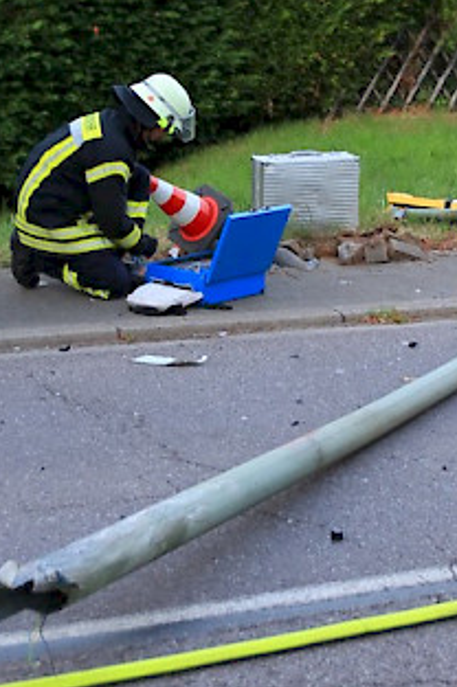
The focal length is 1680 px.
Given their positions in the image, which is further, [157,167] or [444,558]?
[157,167]

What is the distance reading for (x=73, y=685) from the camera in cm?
417

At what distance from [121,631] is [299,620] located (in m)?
0.48

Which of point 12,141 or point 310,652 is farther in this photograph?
point 12,141

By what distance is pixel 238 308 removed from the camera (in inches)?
338

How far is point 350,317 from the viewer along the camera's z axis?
27.8ft

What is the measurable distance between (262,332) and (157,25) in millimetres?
5332

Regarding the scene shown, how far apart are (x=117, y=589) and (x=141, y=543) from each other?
1.27ft

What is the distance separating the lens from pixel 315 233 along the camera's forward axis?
33.4 feet

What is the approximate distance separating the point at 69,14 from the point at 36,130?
2.96 feet

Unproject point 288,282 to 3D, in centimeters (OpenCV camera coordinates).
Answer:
(33, -34, 926)

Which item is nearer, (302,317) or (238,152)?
(302,317)

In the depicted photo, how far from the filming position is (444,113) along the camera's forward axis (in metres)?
14.7

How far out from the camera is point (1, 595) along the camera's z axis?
160 inches

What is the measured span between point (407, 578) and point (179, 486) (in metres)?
1.13

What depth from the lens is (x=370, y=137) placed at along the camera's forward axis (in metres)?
13.4

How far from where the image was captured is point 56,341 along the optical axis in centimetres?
811

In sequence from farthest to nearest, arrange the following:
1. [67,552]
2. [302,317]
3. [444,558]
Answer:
[302,317], [444,558], [67,552]

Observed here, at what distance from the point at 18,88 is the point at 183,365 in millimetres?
5380

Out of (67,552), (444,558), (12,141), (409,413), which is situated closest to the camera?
(67,552)

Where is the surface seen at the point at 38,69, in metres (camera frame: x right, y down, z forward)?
(-1.40, -2.03, 12.50)

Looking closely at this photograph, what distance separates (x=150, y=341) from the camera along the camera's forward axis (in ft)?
26.8

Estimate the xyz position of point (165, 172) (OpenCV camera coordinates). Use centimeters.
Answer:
(-48, -131, 1291)
